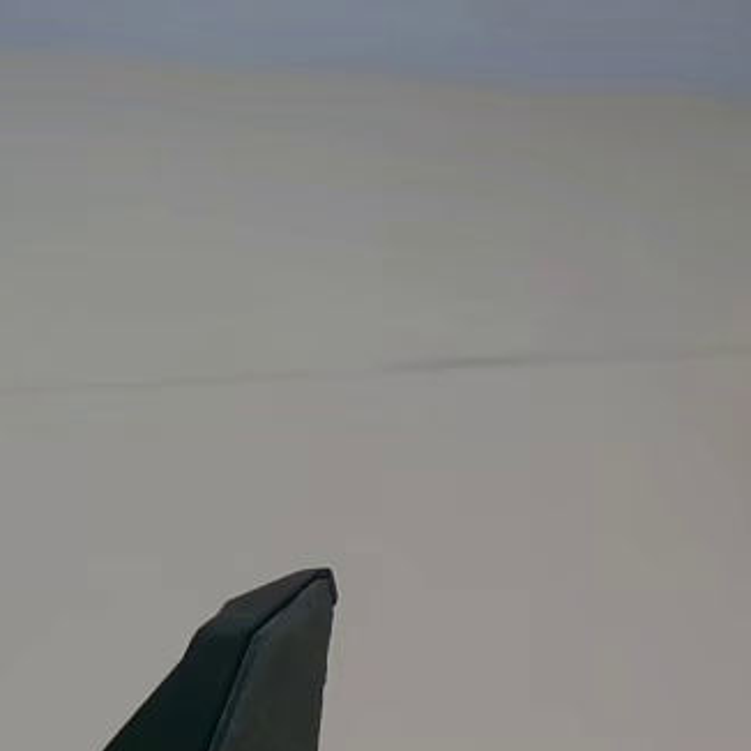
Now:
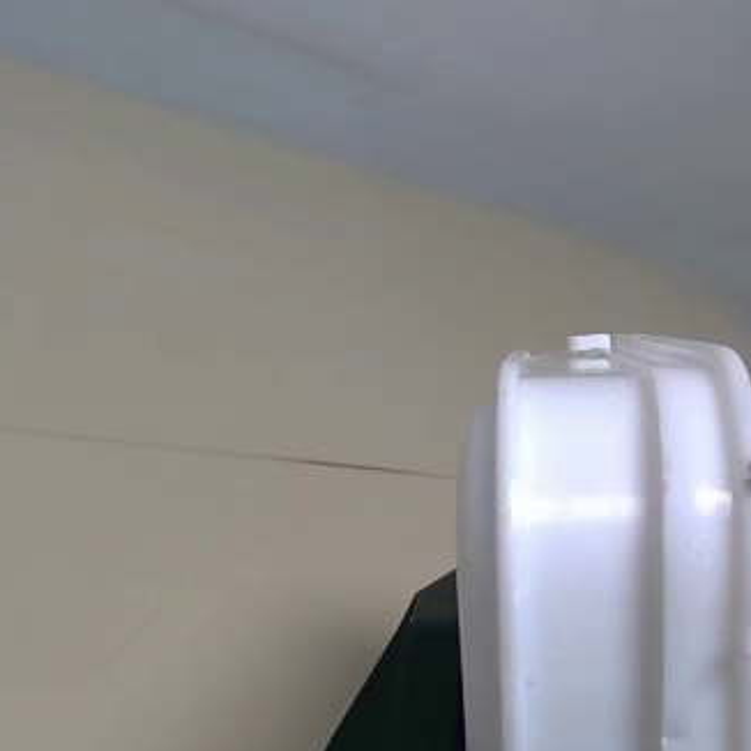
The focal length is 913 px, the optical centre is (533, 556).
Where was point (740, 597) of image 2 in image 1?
moved
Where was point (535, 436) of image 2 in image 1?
moved
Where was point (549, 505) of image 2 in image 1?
moved
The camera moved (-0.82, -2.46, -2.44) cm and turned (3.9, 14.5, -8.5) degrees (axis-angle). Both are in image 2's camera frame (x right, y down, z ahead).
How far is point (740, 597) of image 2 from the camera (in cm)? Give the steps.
Same point in image 1: it moved, so can't triangulate
Estimated depth ≈ 7.1 cm
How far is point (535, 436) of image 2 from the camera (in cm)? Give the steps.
Same point in image 1: it moved, so can't triangulate
Estimated depth ≈ 7.3 cm
